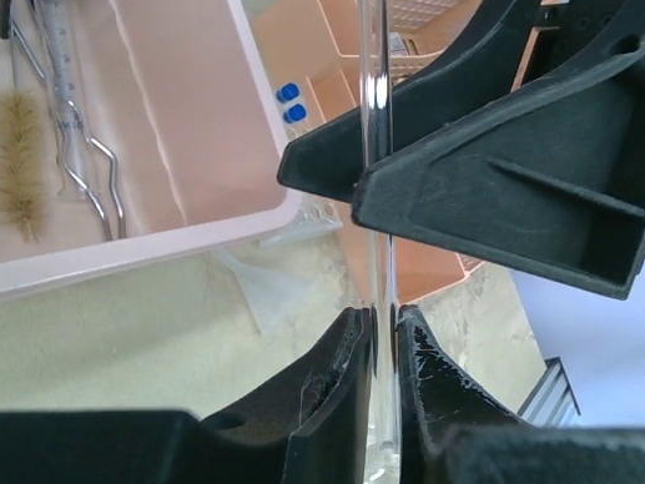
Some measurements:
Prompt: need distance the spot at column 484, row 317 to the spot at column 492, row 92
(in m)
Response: They're about 0.577 m apart.

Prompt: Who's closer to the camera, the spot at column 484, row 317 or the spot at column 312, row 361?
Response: The spot at column 312, row 361 is nearer the lens.

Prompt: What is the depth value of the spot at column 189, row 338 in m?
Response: It's 0.419 m away.

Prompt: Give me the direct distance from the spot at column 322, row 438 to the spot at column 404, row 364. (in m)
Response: Looks like 0.034 m.

